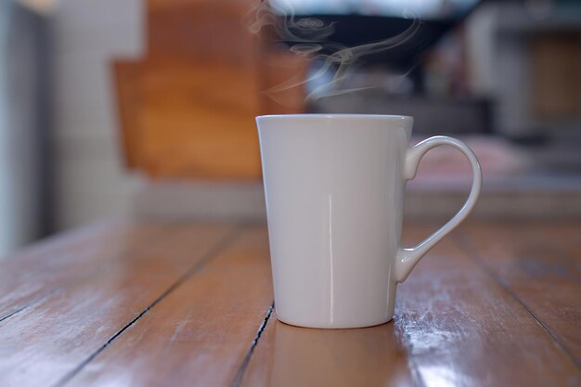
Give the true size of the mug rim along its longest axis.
approximately 82mm
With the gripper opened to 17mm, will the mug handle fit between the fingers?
no
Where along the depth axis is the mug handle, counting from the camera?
approximately 596mm
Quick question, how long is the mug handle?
approximately 82mm
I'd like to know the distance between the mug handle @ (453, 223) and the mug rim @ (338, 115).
approximately 90mm
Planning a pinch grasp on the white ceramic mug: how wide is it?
approximately 101mm
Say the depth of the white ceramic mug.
approximately 576mm
